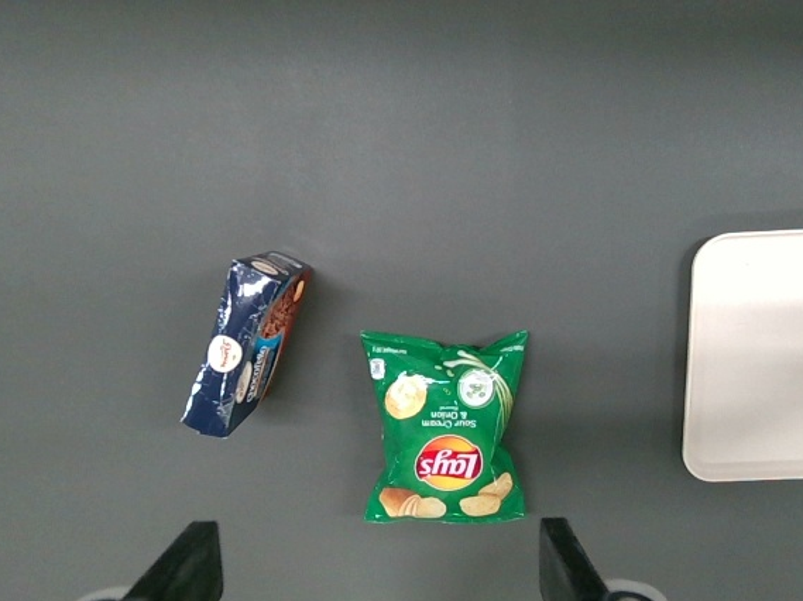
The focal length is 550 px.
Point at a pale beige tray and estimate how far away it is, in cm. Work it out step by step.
Position in the image: (774, 394)
Edges: (773, 232), (773, 478)
Size in pixels = 478 − 232 = 246 px
Physical size ≈ 26.0 cm
Depth = focal length × physical size / size in pixels = 550 × 26.0 / 246 = 58.1 cm
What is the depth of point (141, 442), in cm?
58.4
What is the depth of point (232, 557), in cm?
62.5
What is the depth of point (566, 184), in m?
0.521
